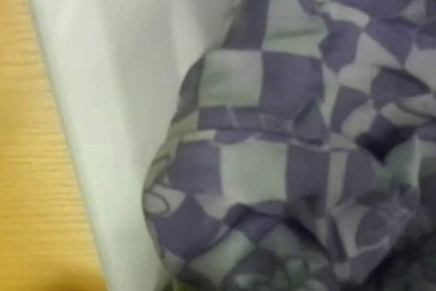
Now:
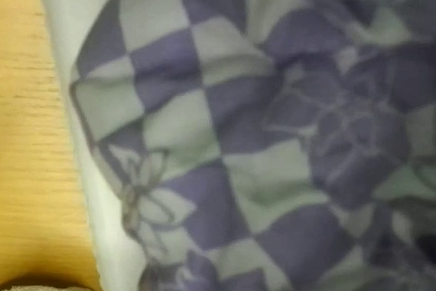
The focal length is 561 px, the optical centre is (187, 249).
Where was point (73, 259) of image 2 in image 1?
[89, 286]
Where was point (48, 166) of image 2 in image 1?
[65, 211]
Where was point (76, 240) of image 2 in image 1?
[93, 270]
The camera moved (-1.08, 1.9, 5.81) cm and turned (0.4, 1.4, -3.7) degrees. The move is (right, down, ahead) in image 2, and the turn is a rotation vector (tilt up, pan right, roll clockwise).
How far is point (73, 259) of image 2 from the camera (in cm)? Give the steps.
In image 1: (89, 286)
Lens distortion: small
With the camera's turn undone = (89, 286) rotated by (-0.4, -1.4, 3.7) degrees = (72, 283)
Shift in y = 283 − 259 = 24 px
Pixels from centre = 283 − 249 = 34 px
Depth = (focal length × move down − pixels from centre × move ahead) ÷ shift = (561 × 1.9 − 34 × 5.81) ÷ 24 = (1065.9 − 197.54) ÷ 24 = 868.36 ÷ 24 = 36.2 cm
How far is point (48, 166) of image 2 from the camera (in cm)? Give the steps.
In image 1: (65, 211)
Lens distortion: small
With the camera's turn undone = (65, 211) rotated by (-0.4, -1.4, 3.7) degrees = (53, 206)
Shift in y = 206 − 166 = 40 px
Pixels from centre = 206 − 249 = -43 px
Depth = (focal length × move down − pixels from centre × move ahead) ÷ shift = (561 × 1.9 − (-43) × 5.81) ÷ 40 = (1065.9 − (-249.83)) ÷ 40 = 1315.73 ÷ 40 = 32.9 cm
